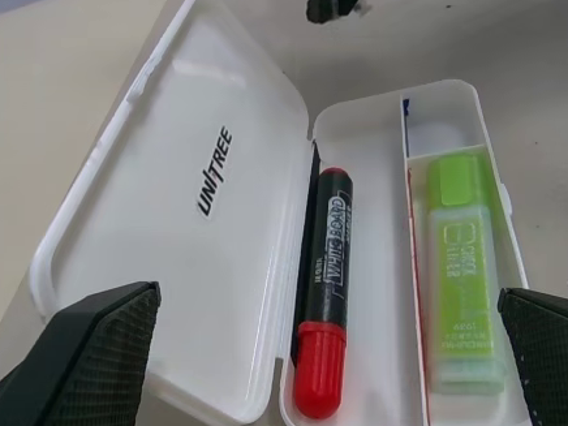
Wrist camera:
Does a 0.4in opening suffice to grasp the green highlighter located at <468, 352> across its width? (yes/no) -> no
Distance of the green highlighter located at <468, 352> from the lens? Round it. -> The z-distance from the camera to the green highlighter located at <468, 352> is 6in.
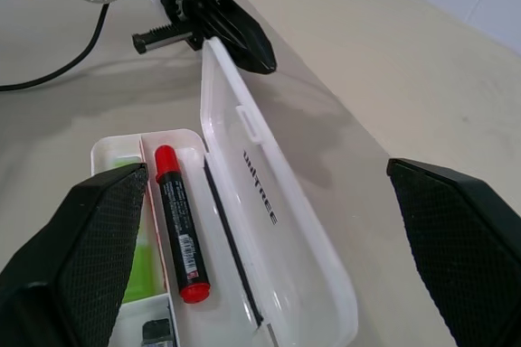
Distance of the green highlighter located at <141, 287> from the lens? Round it. -> The z-distance from the camera to the green highlighter located at <141, 287> is 8in.
